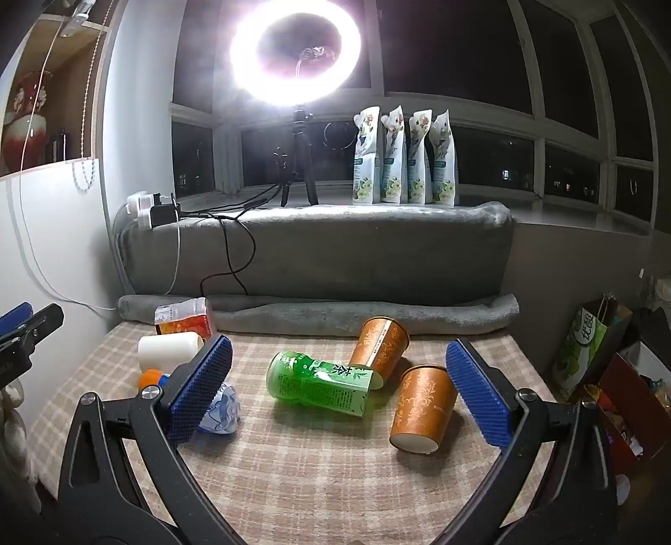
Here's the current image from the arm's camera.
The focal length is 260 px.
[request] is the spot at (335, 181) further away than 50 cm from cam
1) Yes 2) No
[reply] 1) Yes
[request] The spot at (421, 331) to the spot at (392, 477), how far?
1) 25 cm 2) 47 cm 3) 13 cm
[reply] 1) 25 cm
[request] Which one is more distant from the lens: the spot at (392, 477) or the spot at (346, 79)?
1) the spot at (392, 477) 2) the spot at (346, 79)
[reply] 2) the spot at (346, 79)
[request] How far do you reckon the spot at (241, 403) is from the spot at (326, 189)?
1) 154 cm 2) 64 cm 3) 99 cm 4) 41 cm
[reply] 3) 99 cm
